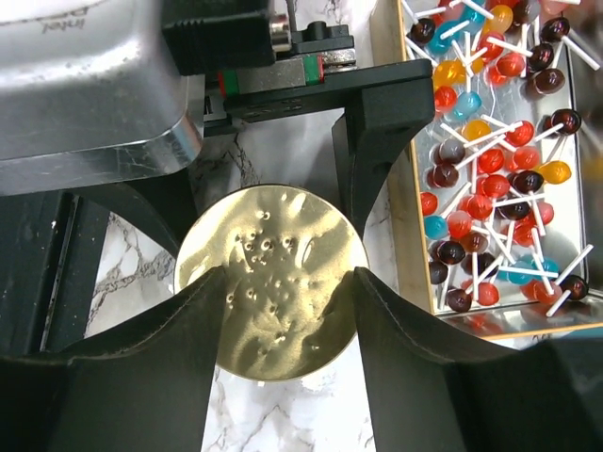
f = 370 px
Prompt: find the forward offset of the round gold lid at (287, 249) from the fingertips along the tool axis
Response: 1.1 cm.

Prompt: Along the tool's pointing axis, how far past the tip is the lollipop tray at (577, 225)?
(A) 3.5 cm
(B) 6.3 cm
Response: (B) 6.3 cm

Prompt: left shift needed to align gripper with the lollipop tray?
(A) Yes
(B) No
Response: (B) No

